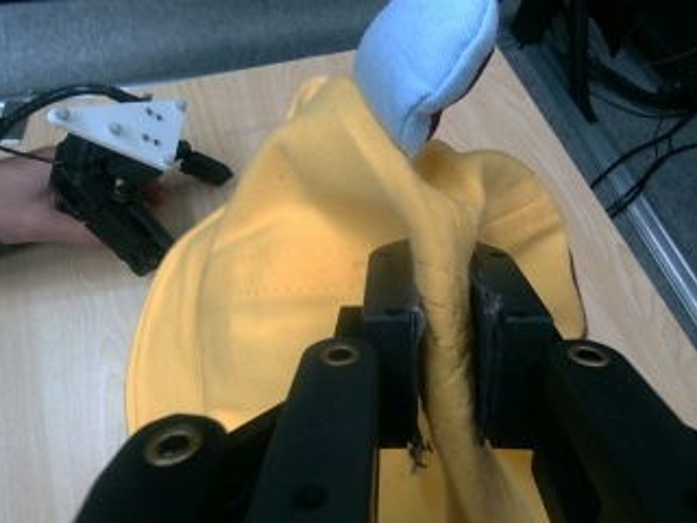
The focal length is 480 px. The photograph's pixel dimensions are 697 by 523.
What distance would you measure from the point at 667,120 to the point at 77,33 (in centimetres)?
157.8

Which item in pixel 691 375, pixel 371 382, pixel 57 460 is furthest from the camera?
pixel 691 375

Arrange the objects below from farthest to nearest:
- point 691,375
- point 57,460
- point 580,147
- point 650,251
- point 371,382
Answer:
1. point 580,147
2. point 650,251
3. point 691,375
4. point 57,460
5. point 371,382

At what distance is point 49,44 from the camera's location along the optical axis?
105.2cm

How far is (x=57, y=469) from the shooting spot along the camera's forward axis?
0.341 meters

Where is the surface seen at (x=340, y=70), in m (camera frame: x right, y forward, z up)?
(-0.007, 0.523, 0.210)

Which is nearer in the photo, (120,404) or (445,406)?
(445,406)

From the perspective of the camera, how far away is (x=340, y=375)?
0.066 meters

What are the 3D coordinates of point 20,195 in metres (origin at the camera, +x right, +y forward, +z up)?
(-0.228, 0.350, 0.047)

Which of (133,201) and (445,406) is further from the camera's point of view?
(133,201)

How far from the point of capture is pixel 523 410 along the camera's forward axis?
77 mm

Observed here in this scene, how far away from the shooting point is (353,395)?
62mm

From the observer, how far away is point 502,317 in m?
0.075

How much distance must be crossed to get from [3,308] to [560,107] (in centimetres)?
139.1

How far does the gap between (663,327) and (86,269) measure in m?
0.509

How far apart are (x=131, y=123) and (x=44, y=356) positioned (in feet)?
0.634

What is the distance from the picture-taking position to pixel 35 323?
0.383 metres

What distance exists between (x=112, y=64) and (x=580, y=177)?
3.255 feet

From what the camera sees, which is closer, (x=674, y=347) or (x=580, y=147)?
(x=674, y=347)

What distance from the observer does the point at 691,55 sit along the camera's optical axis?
3.824 feet

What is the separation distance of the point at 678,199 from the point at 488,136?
3.450ft

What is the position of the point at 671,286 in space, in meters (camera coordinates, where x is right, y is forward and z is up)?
(0.803, 1.105, -0.062)

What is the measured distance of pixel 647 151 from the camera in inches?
50.91
